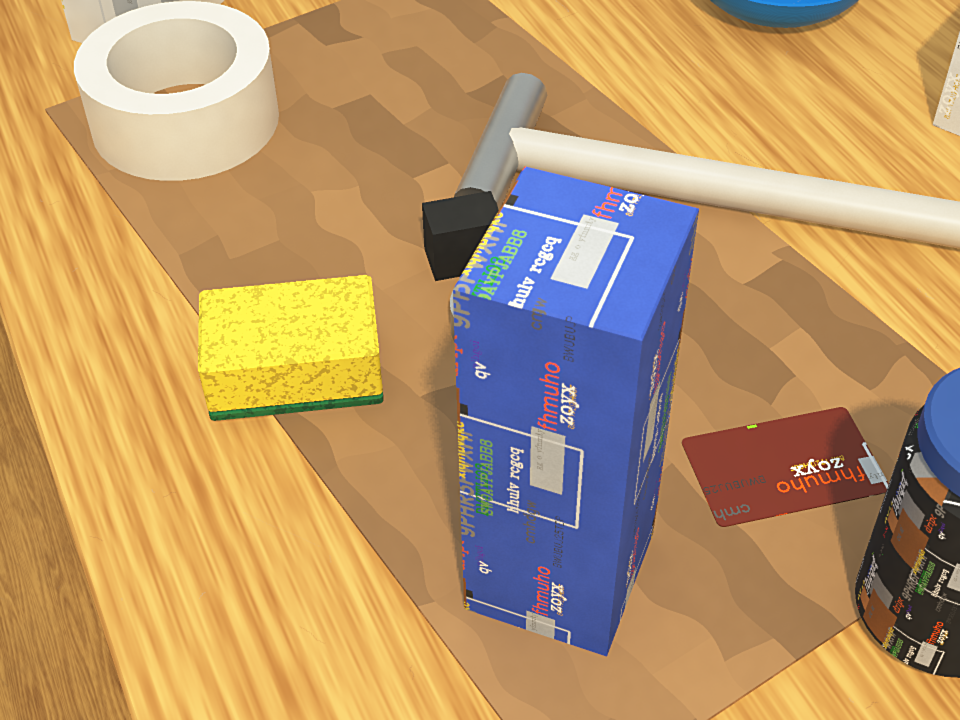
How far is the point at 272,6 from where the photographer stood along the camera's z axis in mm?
923

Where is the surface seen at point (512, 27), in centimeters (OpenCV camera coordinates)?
(2.1, -22.0, 89.9)

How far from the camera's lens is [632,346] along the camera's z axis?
0.439m

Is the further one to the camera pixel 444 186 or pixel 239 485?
pixel 444 186

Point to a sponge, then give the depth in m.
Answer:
[289, 348], 0.651 m

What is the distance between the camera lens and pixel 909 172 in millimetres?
798

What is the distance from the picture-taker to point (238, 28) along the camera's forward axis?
81.7cm

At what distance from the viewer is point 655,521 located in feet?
2.058

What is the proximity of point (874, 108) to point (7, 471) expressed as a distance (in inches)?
45.39

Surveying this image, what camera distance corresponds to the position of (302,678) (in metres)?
0.577

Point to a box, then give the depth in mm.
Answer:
[566,400], 470 mm

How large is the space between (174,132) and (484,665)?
367 millimetres

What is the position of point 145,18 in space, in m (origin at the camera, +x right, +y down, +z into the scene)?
(-0.203, -0.207, 0.825)

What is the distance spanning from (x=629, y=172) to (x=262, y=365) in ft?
0.813

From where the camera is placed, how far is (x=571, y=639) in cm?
58.0

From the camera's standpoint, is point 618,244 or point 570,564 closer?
point 618,244

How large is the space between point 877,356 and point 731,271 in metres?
0.092

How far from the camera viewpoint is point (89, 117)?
794 millimetres

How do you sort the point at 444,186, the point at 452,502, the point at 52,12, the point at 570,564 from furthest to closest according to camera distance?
the point at 52,12
the point at 444,186
the point at 452,502
the point at 570,564
